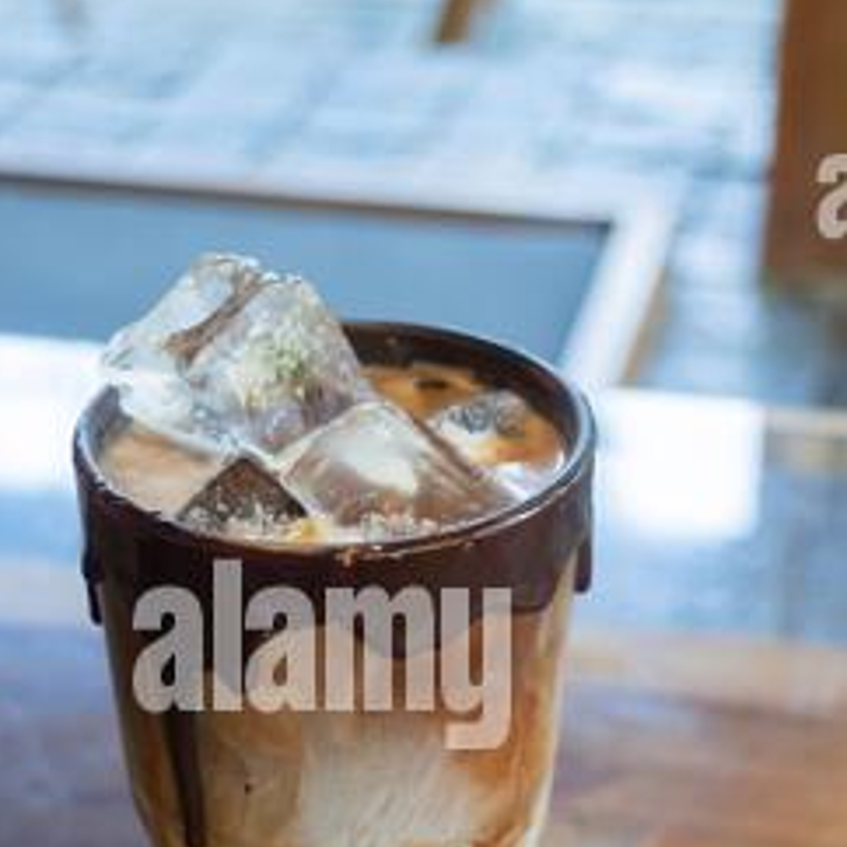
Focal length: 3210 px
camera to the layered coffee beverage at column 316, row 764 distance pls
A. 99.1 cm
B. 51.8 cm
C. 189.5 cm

B. 51.8 cm

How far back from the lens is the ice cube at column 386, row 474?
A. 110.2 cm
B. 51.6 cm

B. 51.6 cm

